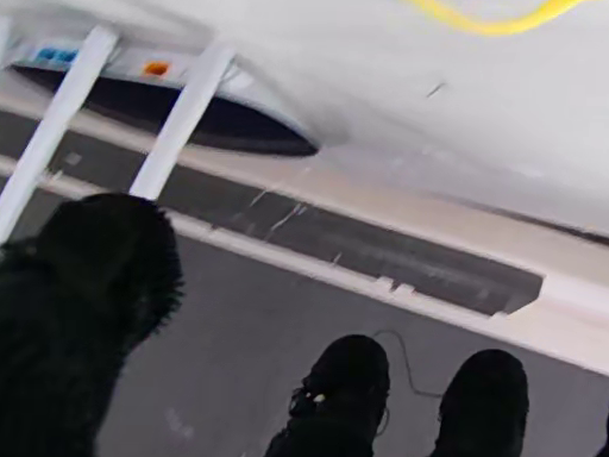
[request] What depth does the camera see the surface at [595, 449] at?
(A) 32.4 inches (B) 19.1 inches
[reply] B
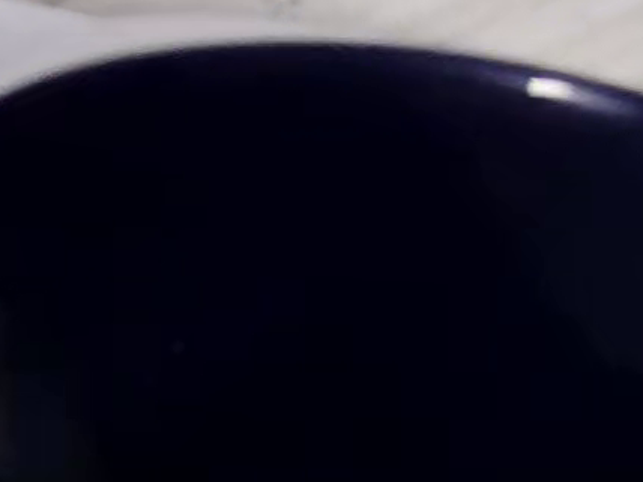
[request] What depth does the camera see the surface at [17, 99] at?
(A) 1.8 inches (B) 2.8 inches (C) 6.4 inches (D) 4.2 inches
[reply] B
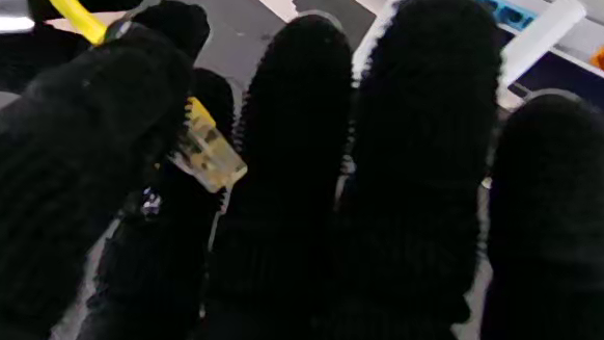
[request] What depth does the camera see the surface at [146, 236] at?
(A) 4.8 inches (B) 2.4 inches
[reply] A
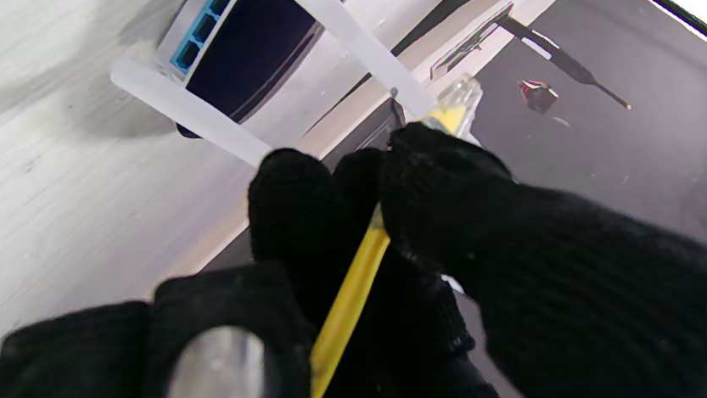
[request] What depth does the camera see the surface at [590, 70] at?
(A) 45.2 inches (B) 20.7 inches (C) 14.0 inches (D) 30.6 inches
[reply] D
